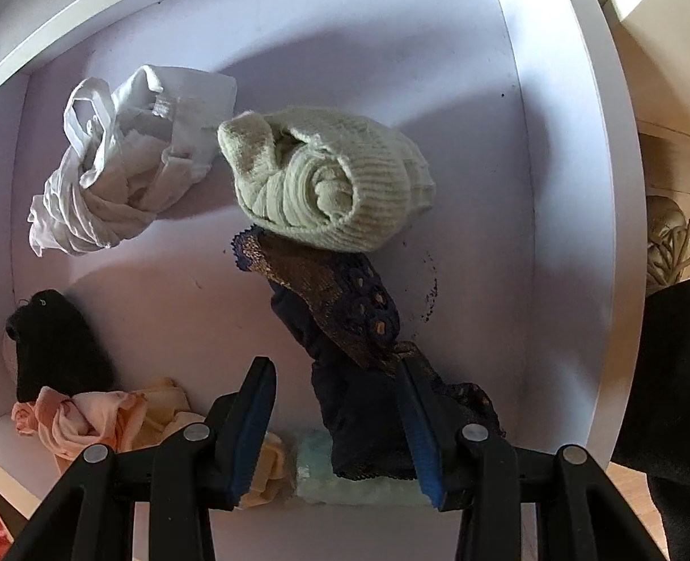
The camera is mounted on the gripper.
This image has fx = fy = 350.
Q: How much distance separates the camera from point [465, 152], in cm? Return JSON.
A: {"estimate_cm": 17.0}
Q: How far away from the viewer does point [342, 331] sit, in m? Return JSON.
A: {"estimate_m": 0.123}
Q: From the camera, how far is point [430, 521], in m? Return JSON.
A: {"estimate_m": 0.191}
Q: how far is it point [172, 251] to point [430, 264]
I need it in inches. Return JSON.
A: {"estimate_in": 6.1}
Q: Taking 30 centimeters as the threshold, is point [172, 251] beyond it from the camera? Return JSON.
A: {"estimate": false}
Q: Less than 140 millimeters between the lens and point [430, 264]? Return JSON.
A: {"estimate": false}
